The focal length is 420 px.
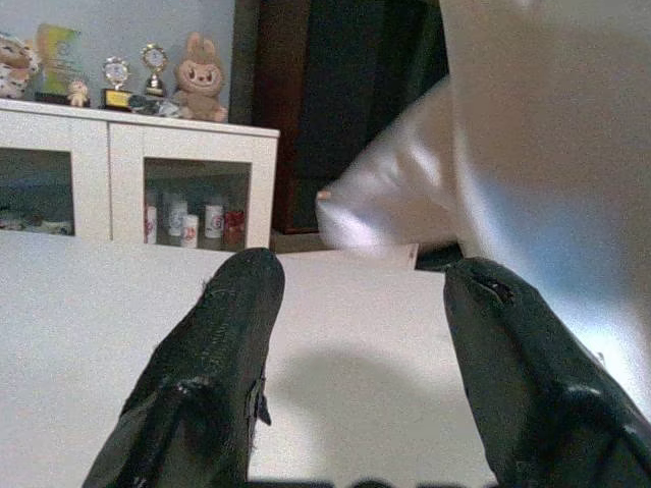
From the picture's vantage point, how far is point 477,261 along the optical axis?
9.3 cm

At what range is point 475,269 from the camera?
0.290 ft

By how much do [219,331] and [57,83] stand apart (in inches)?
49.31

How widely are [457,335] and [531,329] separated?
2.9cm

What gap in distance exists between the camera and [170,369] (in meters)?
0.06

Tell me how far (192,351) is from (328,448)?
0.24 metres

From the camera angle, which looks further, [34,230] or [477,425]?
[34,230]

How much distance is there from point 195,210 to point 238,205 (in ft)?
0.37

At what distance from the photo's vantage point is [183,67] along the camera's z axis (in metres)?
1.21

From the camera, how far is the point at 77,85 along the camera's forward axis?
41.17 inches

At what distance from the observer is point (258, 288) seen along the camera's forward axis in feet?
0.26

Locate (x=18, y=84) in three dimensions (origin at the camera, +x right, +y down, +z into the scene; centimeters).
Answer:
(-73.9, -38.6, 100.8)

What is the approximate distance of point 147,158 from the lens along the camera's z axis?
0.93m

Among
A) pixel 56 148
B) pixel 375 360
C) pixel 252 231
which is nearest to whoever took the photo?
pixel 375 360

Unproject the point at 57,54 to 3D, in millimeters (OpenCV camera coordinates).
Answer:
(-665, -471, 1036)

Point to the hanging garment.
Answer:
[529,162]

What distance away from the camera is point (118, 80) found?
1124 millimetres

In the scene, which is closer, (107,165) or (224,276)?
(224,276)
